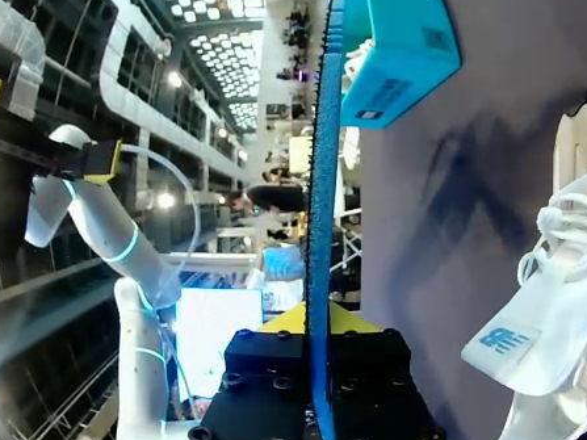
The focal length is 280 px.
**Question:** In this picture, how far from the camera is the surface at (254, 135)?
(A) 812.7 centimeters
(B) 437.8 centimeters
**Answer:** (A)

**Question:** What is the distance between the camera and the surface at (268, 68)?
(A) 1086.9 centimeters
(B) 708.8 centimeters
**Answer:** (B)

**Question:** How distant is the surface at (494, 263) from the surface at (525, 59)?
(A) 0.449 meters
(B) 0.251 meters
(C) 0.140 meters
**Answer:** (B)

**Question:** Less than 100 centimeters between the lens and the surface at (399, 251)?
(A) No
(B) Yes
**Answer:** (B)

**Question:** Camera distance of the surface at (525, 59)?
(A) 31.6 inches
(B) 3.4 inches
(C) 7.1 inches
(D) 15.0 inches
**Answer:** (C)

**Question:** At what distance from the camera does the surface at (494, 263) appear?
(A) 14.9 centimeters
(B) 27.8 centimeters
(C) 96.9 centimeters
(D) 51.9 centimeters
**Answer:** (B)

